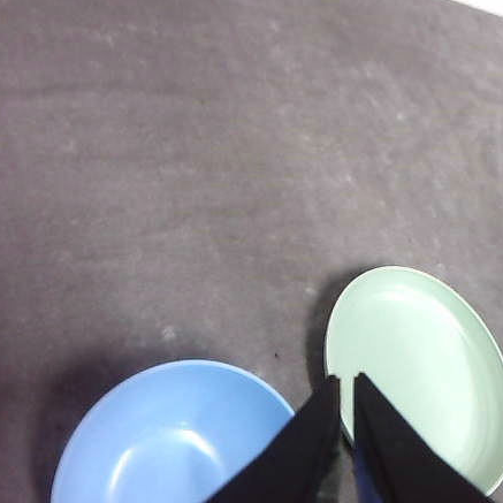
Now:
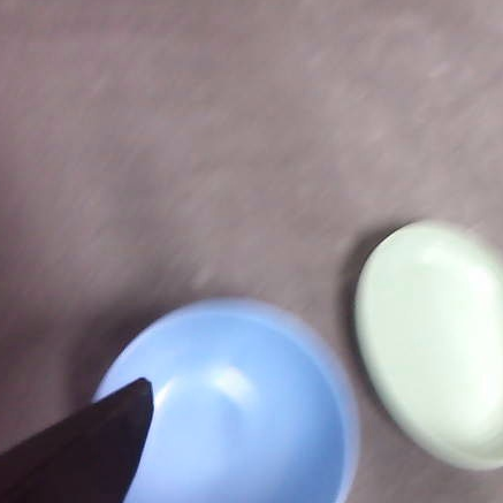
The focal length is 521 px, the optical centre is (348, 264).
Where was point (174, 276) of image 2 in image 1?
[143, 330]
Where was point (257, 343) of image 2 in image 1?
[226, 395]
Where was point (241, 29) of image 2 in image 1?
[209, 82]
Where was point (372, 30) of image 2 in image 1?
[338, 78]
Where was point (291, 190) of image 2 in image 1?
[260, 238]
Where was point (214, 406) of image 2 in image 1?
[184, 459]
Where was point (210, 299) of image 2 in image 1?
[179, 351]
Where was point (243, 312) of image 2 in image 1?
[211, 365]
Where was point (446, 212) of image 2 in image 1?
[413, 251]
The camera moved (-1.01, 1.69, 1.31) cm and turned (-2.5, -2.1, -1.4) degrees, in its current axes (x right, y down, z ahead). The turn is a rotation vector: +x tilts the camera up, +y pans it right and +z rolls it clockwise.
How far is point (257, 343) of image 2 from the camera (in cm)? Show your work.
In image 1: (226, 395)
Lens distortion: small
Corrected for the turn = (226, 395) rotated by (2.5, 2.1, 1.4) degrees = (244, 367)
Parallax in y = 367 - 343 = 24 px
Pixels from centre = 367 - 264 = 103 px
Depth = (focal length · move down - pixels from centre · move ahead) / parallax = (521 · 1.69 - 103 · 1.31) / 24 = (880.49 - 134.93) / 24 = 745.56 / 24 = 31.1 cm
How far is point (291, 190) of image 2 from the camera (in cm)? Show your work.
In image 1: (260, 238)
Lens distortion: small
Corrected for the turn = (260, 238) rotated by (2.5, 2.1, 1.4) degrees = (280, 213)
Parallax in y = 213 - 190 = 23 px
Pixels from centre = 213 - 264 = -51 px
Depth = (focal length · move down - pixels from centre · move ahead) / parallax = (521 · 1.69 - (-51) · 1.31) / 23 = (880.49 - (-66.81)) / 23 = 947.3 / 23 = 41.2 cm
